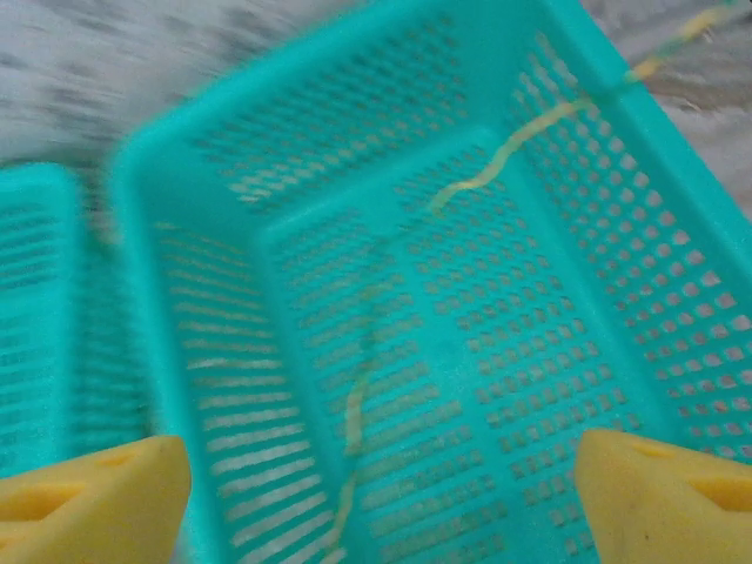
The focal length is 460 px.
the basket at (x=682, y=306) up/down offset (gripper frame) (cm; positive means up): -3.0
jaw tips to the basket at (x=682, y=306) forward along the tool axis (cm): 12.0
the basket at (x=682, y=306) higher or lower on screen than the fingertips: higher
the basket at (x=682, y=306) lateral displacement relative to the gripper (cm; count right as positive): +14.3
